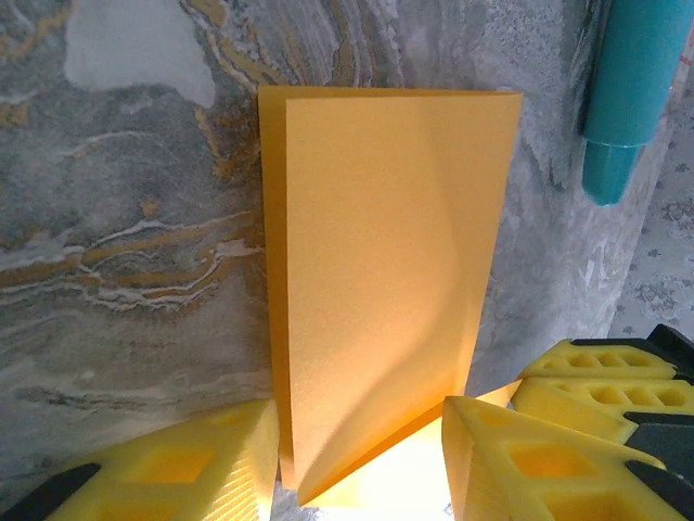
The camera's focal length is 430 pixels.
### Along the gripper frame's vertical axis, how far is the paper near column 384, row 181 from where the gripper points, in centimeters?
You'd move 4.7 centimeters up.

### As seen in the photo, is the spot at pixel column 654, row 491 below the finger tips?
Yes.

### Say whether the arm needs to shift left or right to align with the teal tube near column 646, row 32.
That's right.

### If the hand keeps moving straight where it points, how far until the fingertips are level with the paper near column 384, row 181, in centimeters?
Approximately 2.4 centimeters.

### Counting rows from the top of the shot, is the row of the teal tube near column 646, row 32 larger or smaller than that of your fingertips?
The row number is smaller for the teal tube near column 646, row 32.

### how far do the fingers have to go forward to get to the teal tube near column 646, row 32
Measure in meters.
Estimated 0.144 meters.

